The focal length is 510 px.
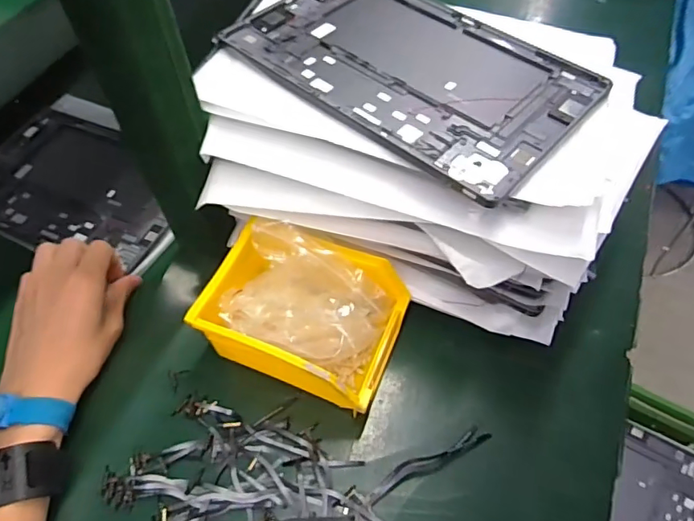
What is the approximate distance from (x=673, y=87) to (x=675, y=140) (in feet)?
0.365

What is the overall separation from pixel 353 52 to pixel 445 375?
276 mm

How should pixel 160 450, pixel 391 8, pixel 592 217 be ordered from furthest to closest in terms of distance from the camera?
pixel 391 8 → pixel 160 450 → pixel 592 217

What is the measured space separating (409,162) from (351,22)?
16.5 cm

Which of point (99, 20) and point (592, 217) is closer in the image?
point (99, 20)

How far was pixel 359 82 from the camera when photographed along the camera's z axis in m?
0.383

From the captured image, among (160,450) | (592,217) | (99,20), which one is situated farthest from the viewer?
(160,450)

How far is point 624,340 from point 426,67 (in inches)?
10.83

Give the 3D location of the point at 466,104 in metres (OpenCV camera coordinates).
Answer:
(0.084, -0.111, 0.370)

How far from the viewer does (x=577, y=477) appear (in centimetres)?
36.8

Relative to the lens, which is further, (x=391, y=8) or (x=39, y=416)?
(x=391, y=8)

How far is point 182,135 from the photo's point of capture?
1.136ft

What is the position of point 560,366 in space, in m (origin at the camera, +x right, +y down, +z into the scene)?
(0.170, 0.085, 0.416)

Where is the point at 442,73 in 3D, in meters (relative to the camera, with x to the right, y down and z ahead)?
(0.072, -0.142, 0.394)

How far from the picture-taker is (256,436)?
376mm

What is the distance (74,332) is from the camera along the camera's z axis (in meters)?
0.370

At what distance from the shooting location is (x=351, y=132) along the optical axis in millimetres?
349

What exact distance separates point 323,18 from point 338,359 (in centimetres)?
28.3

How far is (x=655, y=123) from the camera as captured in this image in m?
0.422

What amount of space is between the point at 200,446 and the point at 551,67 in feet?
1.284

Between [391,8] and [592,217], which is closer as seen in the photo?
[592,217]

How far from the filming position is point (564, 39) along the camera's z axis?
44.5 cm

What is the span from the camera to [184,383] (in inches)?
15.71
